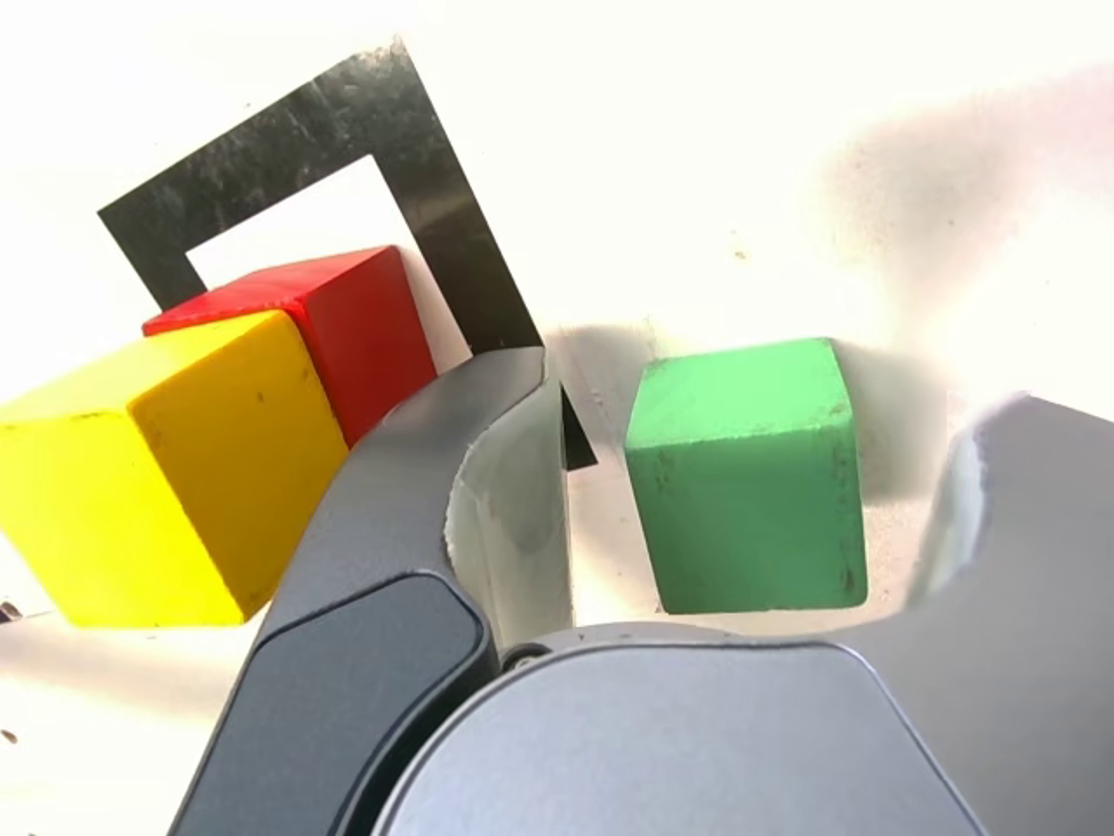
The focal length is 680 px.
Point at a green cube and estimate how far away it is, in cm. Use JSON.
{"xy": [744, 472], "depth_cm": 11.7}
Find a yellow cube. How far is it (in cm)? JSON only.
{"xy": [157, 460], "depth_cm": 9.5}
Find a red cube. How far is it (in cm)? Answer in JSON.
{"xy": [355, 323], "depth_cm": 14.1}
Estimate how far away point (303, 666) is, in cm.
6.7
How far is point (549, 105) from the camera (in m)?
0.138
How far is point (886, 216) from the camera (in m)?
0.133
